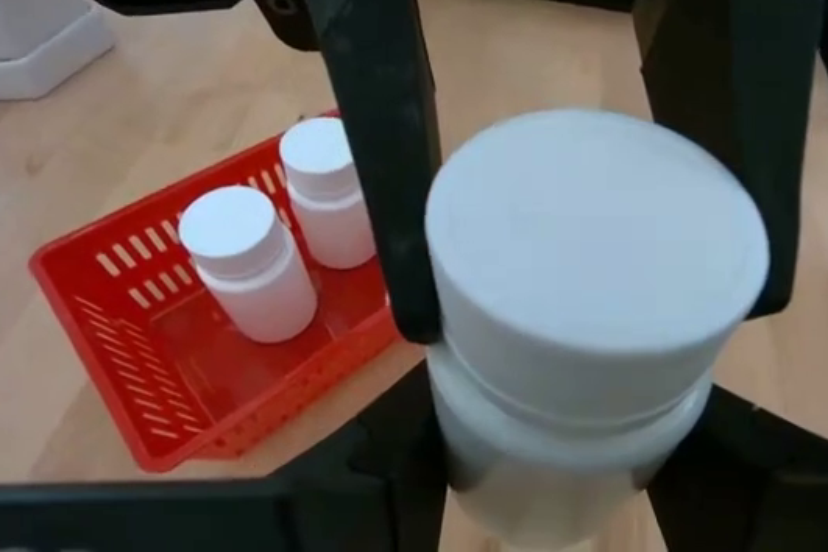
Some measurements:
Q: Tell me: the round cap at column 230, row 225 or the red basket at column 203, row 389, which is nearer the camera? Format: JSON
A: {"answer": "round cap"}
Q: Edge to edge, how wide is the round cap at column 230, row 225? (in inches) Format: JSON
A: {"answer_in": 1.3}
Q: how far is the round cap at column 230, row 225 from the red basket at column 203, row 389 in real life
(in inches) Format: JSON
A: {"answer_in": 3.3}
